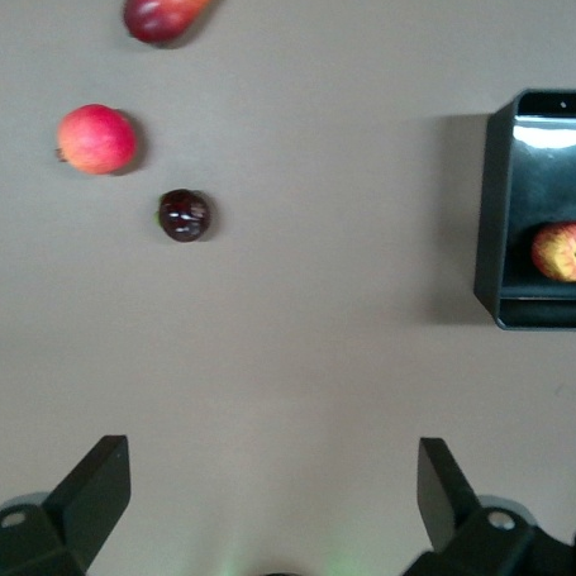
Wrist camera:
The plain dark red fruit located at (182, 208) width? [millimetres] 57
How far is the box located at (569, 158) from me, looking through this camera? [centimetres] 57.4
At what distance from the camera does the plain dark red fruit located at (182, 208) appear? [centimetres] 54.9
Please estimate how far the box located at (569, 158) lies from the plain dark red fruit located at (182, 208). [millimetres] 453
